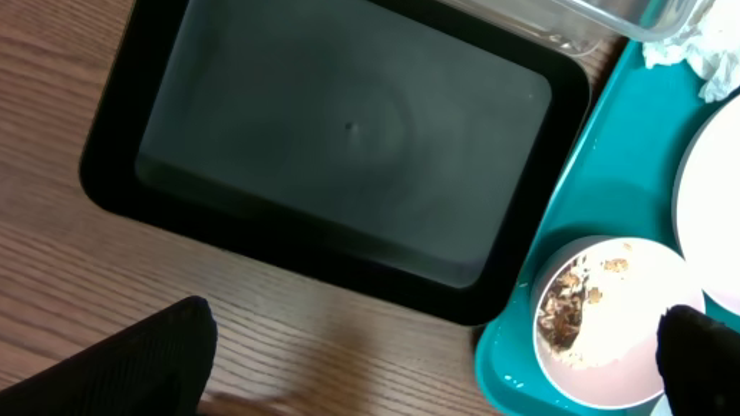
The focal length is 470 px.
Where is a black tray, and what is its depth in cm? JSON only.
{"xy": [337, 145], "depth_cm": 31.7}
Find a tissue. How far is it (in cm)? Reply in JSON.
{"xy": [722, 29], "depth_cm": 31.1}
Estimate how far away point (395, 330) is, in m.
0.34
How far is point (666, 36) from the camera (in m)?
0.23
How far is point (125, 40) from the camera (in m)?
0.26
